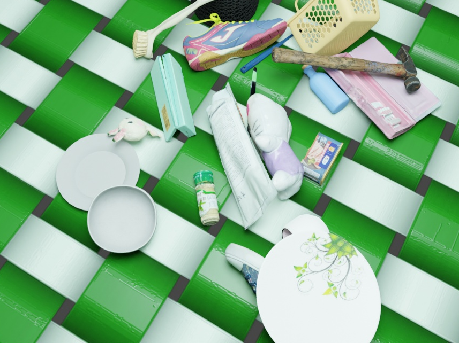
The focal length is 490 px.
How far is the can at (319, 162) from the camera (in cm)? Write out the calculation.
Endpoints: (329, 137), (308, 178)
Actual span ≈ 9.7 cm
Span in pixels = √((329 - 308)² + (178 - 137)²) = 46 px
Depth = focal length × actual span / span in pixels = 490 × 9.7 / 46 = 103.3 cm
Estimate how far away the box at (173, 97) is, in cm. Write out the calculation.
Endpoints: (168, 52), (188, 137)
Actual span ≈ 19.1 cm
Span in pixels = √((188 - 168)² + (137 - 52)²) = 87 px
Depth = focal length × actual span / span in pixels = 490 × 19.1 / 87 = 107.6 cm
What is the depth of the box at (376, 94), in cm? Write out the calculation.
Endpoints: (336, 54), (407, 130)
Actual span ≈ 23.6 cm
Span in pixels = √((407 - 336)² + (130 - 54)²) = 104 px
Depth = focal length × actual span / span in pixels = 490 × 23.6 / 104 = 111.2 cm
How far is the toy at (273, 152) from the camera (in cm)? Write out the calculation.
Endpoints: (254, 93), (298, 191)
Actual span ≈ 21.9 cm
Span in pixels = √((298 - 254)² + (191 - 93)²) = 107 px
Depth = focal length × actual span / span in pixels = 490 × 21.9 / 107 = 100.3 cm
